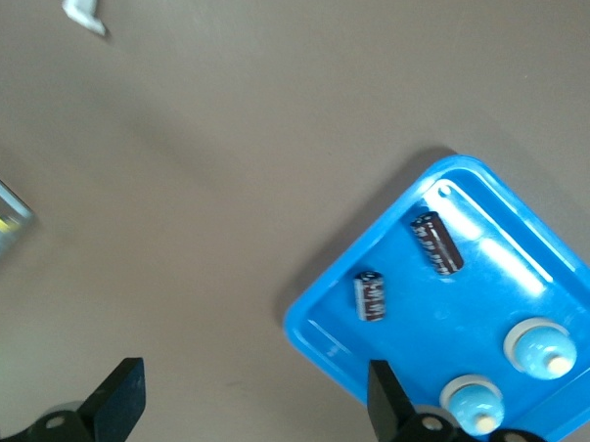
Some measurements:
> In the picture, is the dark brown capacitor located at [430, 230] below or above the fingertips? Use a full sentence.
The dark brown capacitor located at [430, 230] appears above the fingertips in the picture.
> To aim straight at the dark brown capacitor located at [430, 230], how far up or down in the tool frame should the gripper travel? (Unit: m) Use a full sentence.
Viewed through the wrist-mounted camera, the dark brown capacitor located at [430, 230] is displaced vertically from the gripper's boresight by 0.051 metres up.
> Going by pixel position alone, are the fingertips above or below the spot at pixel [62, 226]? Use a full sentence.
In the picture, the fingertips are below the spot at pixel [62, 226].
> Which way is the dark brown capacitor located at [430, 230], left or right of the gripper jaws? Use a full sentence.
Compared with the jaws, the dark brown capacitor located at [430, 230] is off to the right.
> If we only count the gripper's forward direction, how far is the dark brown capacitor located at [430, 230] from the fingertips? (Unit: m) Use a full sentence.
The approach-axis offset between the TCP and the dark brown capacitor located at [430, 230] is 0.209 metres.
